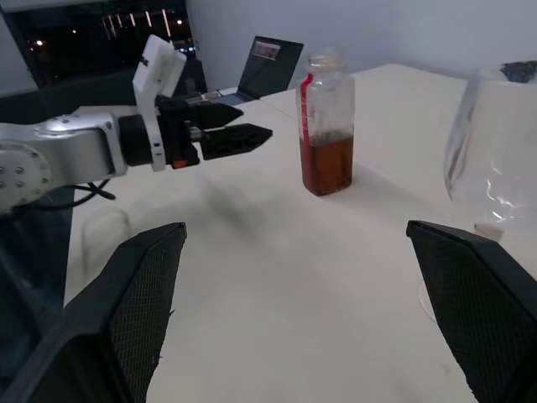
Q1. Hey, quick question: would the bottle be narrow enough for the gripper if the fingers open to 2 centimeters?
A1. No.

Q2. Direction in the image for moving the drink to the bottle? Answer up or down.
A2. Up.

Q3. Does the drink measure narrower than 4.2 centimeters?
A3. No.

